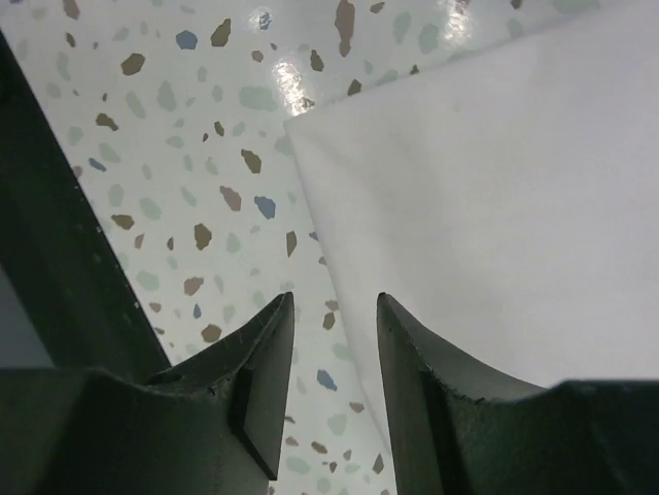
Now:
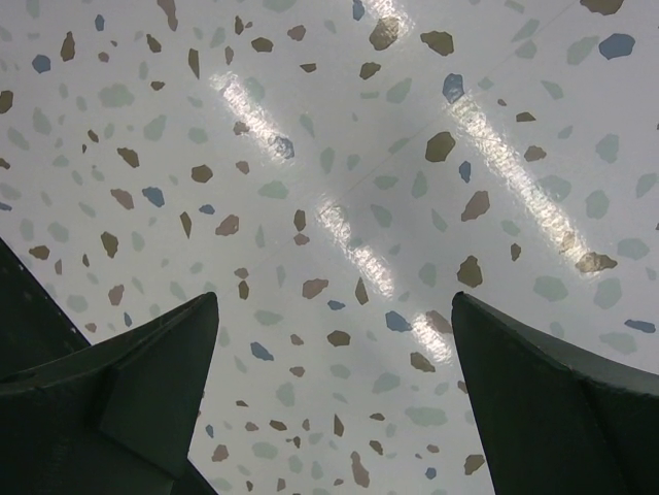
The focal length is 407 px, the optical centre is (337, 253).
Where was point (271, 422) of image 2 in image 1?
[313, 443]
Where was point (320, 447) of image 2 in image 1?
[355, 476]
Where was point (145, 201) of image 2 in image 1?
[254, 208]
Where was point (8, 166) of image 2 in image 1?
[116, 128]
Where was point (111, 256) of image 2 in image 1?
[200, 248]
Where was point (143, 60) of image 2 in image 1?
[301, 73]
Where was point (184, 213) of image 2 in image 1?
[292, 233]
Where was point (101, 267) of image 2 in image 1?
[185, 255]
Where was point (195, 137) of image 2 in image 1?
[329, 165]
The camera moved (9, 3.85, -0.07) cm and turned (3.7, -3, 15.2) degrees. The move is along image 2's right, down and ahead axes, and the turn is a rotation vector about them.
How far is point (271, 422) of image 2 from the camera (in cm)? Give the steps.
Match in image 1: (313, 443)
Lens distortion: small
Without the rotation = (313, 443) rotated by (-3.7, 3, -15.2) degrees = (390, 473)
Shift in x = 390 - 271 = 119 px
Pixels from centre = 390 - 337 = 53 px
Depth = (focal length × move right - pixels from centre × move ahead) / shift = (407 × 9 - 53 × (-0.07)) / 119 = (3663 - (-3.71)) / 119 = 3666.71 / 119 = 30.8 cm
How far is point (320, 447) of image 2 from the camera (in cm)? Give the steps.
Match in image 1: (355, 476)
Lens distortion: small
Without the rotation = (355, 476) rotated by (-3.7, 3, -15.2) degrees = (441, 497)
Shift in x = 441 - 320 = 121 px
Pixels from centre = 441 - 337 = 104 px
Depth = (focal length × move right - pixels from centre × move ahead) / shift = (407 × 9 - 104 × (-0.07)) / 121 = (3663 - (-7.28)) / 121 = 3670.28 / 121 = 30.3 cm
